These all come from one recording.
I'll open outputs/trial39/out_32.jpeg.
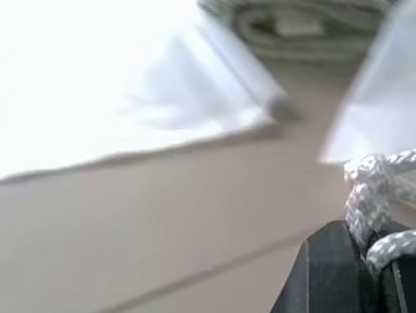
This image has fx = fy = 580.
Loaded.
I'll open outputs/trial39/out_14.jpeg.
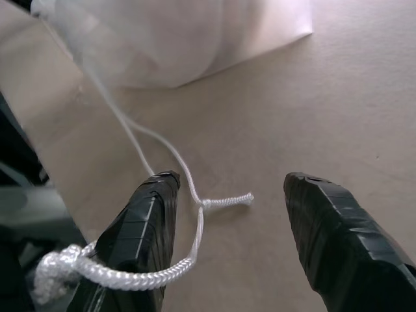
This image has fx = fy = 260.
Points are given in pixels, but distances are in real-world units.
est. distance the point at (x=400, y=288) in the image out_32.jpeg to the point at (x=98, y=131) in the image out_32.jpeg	28.6 cm.
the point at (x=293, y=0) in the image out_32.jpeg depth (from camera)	38.8 cm.
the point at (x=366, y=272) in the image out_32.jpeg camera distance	7.4 cm.
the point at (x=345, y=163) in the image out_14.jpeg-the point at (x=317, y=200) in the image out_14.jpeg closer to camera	The point at (x=317, y=200) in the image out_14.jpeg.
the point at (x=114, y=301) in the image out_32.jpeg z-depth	23.3 cm.
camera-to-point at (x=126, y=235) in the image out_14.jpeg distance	6.0 cm.
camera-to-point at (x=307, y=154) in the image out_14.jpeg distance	14.5 cm.
